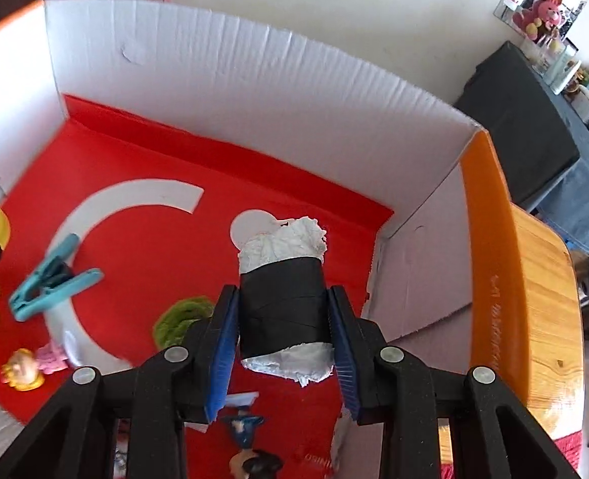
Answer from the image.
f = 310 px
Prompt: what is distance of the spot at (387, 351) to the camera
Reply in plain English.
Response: The camera sees the spot at (387, 351) at a depth of 8.1 centimetres.

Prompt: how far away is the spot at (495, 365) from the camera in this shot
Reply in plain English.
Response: The range from the camera to the spot at (495, 365) is 7.5 centimetres.

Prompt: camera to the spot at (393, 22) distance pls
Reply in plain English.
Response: The spot at (393, 22) has a depth from the camera of 89.0 centimetres.

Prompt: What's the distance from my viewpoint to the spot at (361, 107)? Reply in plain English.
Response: Relative to the camera, the spot at (361, 107) sits at a depth of 14.3 centimetres.

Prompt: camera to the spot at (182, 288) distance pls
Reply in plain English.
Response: In this image, the depth of the spot at (182, 288) is roughly 16.5 centimetres.

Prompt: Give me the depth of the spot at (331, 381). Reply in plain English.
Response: The camera sees the spot at (331, 381) at a depth of 15.9 centimetres.

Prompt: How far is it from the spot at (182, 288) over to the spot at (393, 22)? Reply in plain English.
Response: Taking depth into account, the spot at (182, 288) and the spot at (393, 22) are 116.7 centimetres apart.

